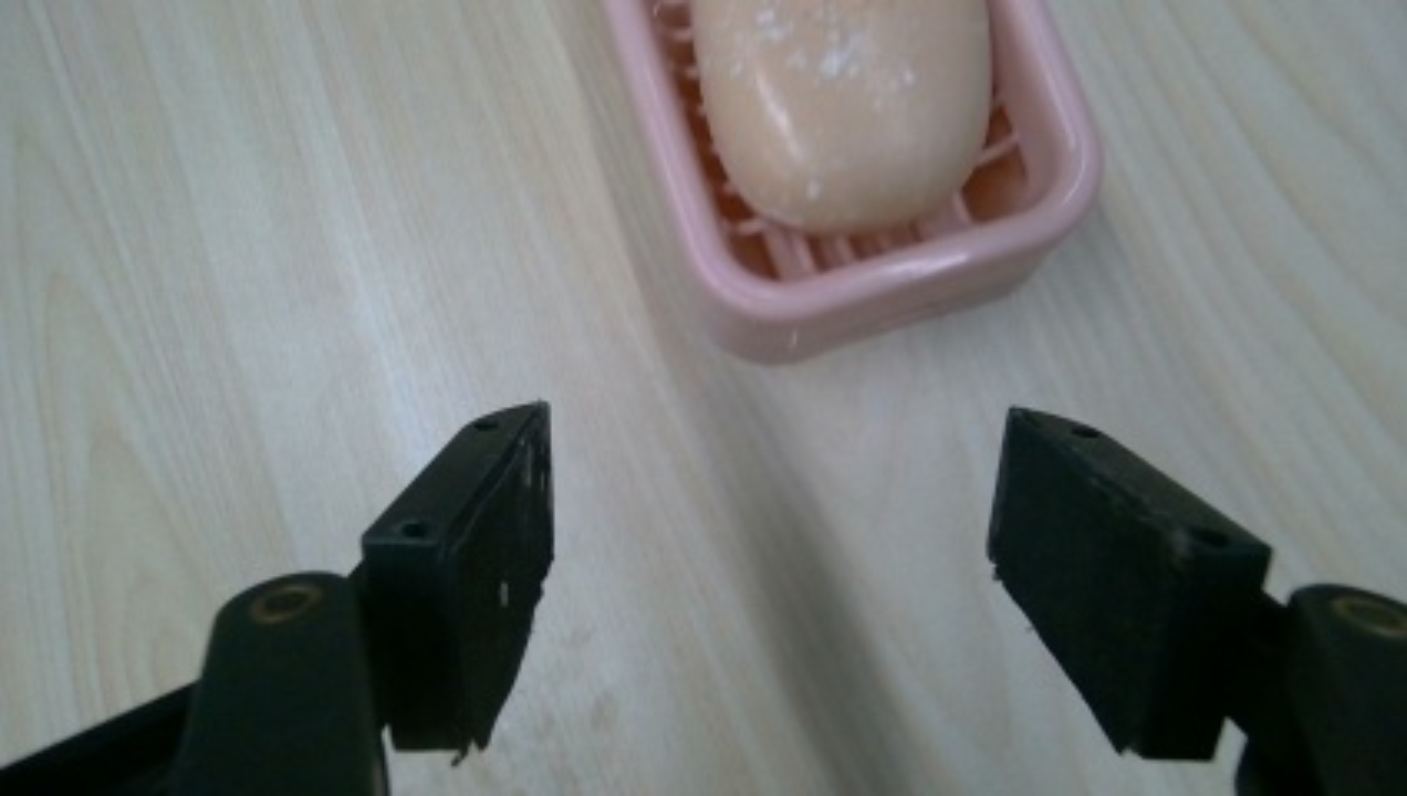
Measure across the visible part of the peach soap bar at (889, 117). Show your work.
Real span: about 5.3 cm
Edges: (708, 117), (987, 117)
Apparent span = 987 - 708 = 279 px
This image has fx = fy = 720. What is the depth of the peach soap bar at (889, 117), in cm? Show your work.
Distance = focal length * real span / apparent span = 720 * 5.3 / 279 = 13.7 cm
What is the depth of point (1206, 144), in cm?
17.3
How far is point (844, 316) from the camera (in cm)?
14.4
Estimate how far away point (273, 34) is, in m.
0.190
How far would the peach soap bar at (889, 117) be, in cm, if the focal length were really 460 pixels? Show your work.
Distance = focal length * real span / apparent span = 460 * 5.3 / 279 = 8.7 cm
